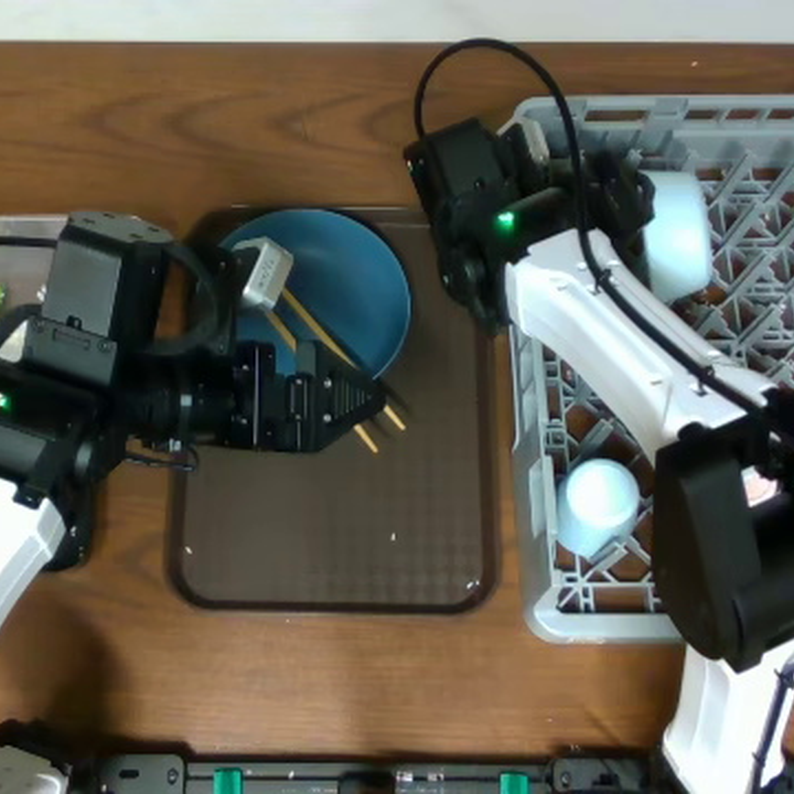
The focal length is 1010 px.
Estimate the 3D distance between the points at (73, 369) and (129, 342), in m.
0.034
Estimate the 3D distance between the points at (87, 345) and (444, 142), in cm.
31.1
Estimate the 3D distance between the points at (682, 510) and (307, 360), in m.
0.218
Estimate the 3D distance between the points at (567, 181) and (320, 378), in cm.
30.7
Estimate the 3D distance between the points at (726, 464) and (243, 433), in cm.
26.0
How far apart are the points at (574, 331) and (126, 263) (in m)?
0.260
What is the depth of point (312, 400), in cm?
57.7
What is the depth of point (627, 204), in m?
0.760
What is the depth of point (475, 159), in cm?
69.6
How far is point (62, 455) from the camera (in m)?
0.468
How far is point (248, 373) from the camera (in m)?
0.585
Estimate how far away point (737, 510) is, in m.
0.481
